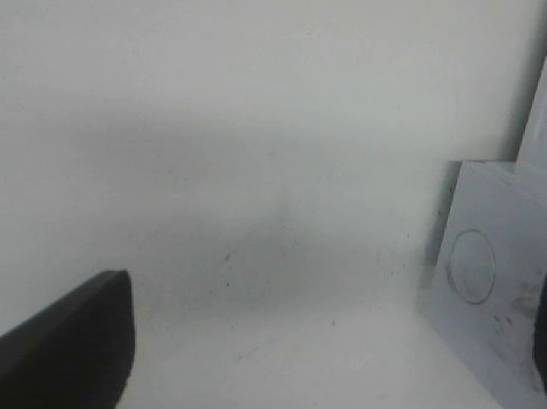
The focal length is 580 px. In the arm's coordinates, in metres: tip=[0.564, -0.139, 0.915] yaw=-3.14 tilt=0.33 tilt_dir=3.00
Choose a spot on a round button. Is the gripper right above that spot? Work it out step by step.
Round button: pixel (470, 269)
Spot straight below the gripper: (213, 94)
Offset right in the image ≈ 0.113 m
Offset up in the image ≈ -0.084 m
Image right, in the arm's axes = (cos(yaw), sin(yaw)) = (cos(-3.14), sin(-3.14)) = (-1.000, -0.002)
Image up, in the arm's axes = (-sin(yaw), cos(yaw)) = (0.002, -1.000)
Move = offset right × image right + offset up × image up = 0.113 × (-1.000, -0.002) + (-0.084) × (0.002, -1.000) = (-0.113, 0.084) m
Target = tip + move = (0.564, -0.139) + (-0.113, 0.084) = (0.451, -0.055) m
Distance to move = √((-0.113)² + 0.084²) = 0.141 m
Lined up (within 0.02 m)? 0.141 ≥ 0.02, so no
